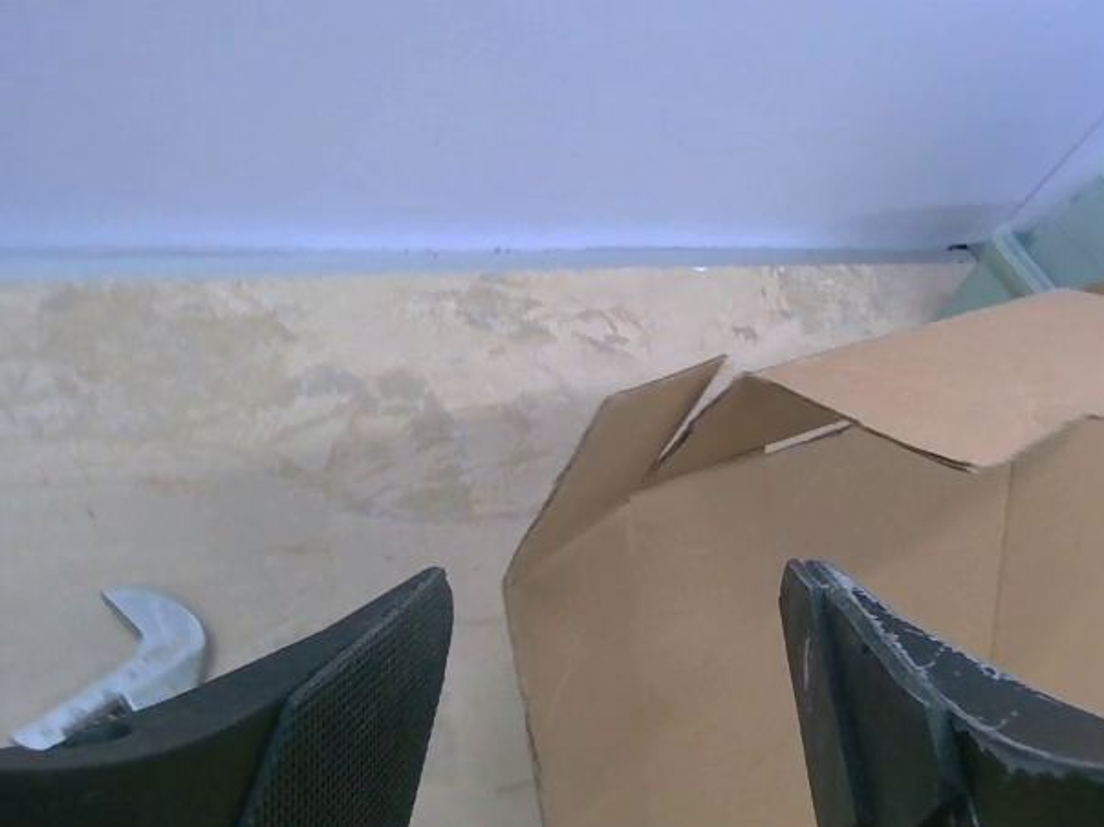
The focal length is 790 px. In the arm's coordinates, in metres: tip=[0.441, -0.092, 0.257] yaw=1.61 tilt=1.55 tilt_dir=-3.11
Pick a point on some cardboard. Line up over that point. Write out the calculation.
Cardboard: at (1071, 465)
Going straight down, the gripper lands at: (520, 717)
Offset right in the picture ≈ 0.265 m
Offset up in the picture ≈ 0.173 m
Picture right, in the arm's axes = (cos(yaw), sin(yaw)) = (cos(1.61), sin(1.61)) = (-0.039, 0.999)
Picture up, in the arm's axes = (-sin(yaw), cos(yaw)) = (-0.999, -0.039)
Move = offset right * picture right + offset up * picture up = 0.265 * (-0.039, 0.999) + 0.173 * (-0.999, -0.039) = (-0.183, 0.258) m
New position = tip + move = (0.441, -0.092) + (-0.183, 0.258) = (0.258, 0.166) m
Length of the move = sqrt((-0.183)^2 + 0.258^2) = 0.316 m
Already lined up (within 0.02 m)? 0.316 >= 0.02, so no
